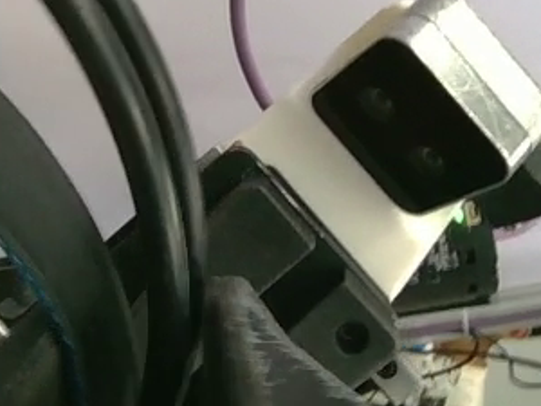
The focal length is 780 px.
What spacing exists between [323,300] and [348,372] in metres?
0.019

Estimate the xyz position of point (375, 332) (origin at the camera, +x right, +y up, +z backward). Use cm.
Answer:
(2.4, -3.0, -18.5)

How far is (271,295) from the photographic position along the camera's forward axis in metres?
0.186

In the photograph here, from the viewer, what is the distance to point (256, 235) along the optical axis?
0.587ft

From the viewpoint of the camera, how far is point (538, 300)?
0.746 meters

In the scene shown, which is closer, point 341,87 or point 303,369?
point 303,369

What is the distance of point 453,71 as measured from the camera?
0.569ft

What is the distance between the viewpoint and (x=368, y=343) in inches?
7.33

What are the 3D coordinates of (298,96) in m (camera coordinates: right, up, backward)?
(0.007, 0.028, -0.201)

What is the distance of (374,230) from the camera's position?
203mm

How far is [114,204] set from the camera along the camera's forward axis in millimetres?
840

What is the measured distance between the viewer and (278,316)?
186 millimetres

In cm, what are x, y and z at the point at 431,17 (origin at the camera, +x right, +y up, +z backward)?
(3.6, 4.2, -17.5)

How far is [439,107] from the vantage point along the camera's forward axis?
17.6 cm

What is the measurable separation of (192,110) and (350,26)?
0.179 metres

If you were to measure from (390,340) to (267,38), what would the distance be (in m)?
0.593

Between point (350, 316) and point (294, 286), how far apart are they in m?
0.015

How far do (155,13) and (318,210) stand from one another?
0.589 metres

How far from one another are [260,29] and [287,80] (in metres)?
0.057
